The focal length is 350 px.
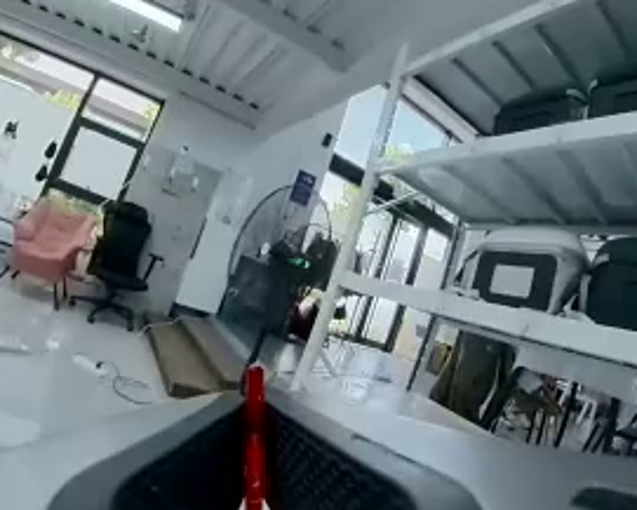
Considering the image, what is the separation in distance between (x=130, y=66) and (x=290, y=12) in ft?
7.282

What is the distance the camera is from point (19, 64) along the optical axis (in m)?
2.842

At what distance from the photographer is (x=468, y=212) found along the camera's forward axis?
147.3 cm

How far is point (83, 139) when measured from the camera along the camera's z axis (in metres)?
3.362

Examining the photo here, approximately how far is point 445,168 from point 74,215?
329.7cm

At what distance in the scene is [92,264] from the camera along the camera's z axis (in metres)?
2.852

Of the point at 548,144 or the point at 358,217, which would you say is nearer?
the point at 548,144

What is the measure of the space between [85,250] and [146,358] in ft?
3.954

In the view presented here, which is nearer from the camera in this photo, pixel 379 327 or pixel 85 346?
pixel 85 346

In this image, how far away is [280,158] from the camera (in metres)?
4.602

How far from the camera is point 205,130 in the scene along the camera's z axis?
4.003m

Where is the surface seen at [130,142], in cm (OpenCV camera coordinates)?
(-219.6, -132.1, 364.6)

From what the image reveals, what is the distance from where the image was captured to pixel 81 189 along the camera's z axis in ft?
11.228

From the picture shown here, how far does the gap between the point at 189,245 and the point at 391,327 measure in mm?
3649

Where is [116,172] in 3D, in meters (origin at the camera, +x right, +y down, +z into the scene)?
(-2.338, -0.938, 3.610)

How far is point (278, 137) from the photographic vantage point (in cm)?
455.2

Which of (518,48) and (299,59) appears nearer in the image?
(518,48)
